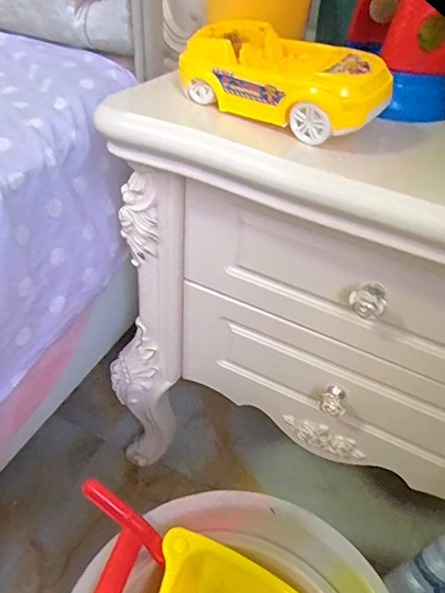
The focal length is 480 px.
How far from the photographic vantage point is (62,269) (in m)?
0.59

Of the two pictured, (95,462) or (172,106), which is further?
(95,462)

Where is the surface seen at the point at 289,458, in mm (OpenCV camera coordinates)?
(124, 298, 877)

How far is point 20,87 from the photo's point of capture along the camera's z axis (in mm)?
662

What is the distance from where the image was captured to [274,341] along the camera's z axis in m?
0.58

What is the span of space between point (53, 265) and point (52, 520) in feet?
1.55

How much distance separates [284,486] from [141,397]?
0.34 meters

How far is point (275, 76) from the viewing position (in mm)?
384

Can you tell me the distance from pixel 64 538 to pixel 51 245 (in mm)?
502

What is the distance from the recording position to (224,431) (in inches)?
36.34

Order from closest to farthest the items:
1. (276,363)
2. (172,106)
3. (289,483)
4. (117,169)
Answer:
(172,106) < (276,363) < (117,169) < (289,483)

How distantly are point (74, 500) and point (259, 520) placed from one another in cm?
43.0

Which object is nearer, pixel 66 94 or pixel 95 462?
pixel 66 94

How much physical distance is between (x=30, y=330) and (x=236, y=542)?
1.097ft

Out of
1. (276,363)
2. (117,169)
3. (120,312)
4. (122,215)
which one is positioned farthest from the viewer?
(120,312)

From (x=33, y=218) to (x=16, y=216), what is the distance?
2.2cm

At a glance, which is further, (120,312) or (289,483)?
(289,483)

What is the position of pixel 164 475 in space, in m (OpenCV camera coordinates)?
(-0.103, 0.318, 0.846)

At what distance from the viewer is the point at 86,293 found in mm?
630

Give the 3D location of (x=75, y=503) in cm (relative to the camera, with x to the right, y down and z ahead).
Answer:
(-25.1, 35.4, 81.4)

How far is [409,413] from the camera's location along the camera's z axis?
0.53 metres

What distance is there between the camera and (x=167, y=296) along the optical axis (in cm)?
60.0

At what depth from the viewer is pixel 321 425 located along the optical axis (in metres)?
0.60
